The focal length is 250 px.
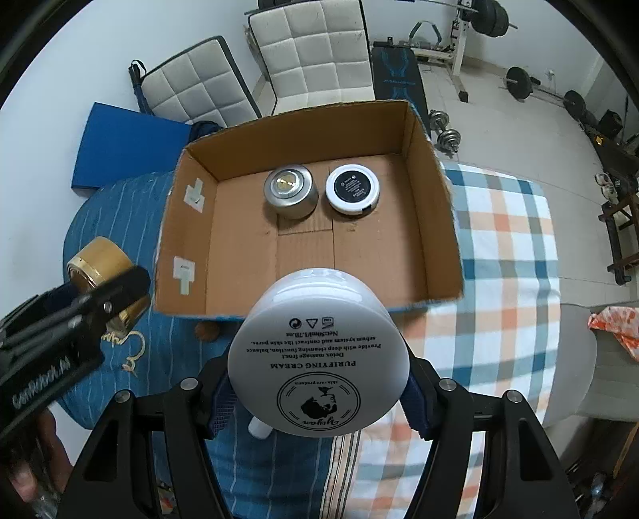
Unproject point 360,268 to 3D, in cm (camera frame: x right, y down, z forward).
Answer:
(5.2, -0.3, 30.2)

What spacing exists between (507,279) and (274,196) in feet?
1.083

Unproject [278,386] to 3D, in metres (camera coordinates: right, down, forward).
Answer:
(-0.014, 0.041, 0.080)

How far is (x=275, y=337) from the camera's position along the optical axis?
0.252ft

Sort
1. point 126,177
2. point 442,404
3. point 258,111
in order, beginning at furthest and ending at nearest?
1. point 258,111
2. point 126,177
3. point 442,404

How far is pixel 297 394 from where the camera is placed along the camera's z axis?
0.265 ft

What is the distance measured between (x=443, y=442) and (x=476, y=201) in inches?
13.63

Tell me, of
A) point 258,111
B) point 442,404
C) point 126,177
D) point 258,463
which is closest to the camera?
point 442,404

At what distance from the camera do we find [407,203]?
0.305m

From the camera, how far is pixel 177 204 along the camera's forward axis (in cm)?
28.4

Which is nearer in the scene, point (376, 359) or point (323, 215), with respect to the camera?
point (376, 359)

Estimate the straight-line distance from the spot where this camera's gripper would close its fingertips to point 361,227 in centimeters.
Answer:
21.2

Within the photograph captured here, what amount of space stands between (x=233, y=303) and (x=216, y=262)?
0.069m

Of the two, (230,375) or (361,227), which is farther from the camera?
(361,227)

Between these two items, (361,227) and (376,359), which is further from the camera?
(361,227)

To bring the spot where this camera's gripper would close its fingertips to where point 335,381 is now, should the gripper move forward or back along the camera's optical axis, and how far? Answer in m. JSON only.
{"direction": "back", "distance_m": 0.049}

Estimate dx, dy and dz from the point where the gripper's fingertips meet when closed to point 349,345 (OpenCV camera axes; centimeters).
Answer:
(0.9, -1.2, -5.1)

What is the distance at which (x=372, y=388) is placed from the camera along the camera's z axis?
0.081 meters

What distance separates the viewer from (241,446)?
28.4 centimetres

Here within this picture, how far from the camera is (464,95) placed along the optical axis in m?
1.049

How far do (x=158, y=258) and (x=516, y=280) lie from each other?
46.4 centimetres

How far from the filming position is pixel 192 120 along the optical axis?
2.343 feet

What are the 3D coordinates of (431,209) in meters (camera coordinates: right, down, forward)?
(0.123, -0.067, 0.240)

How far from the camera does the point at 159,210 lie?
393mm

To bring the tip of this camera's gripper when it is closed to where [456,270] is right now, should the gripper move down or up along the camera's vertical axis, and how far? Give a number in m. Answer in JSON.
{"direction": "up", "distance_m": 0.037}

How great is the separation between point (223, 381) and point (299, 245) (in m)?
0.259

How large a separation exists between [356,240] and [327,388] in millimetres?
248
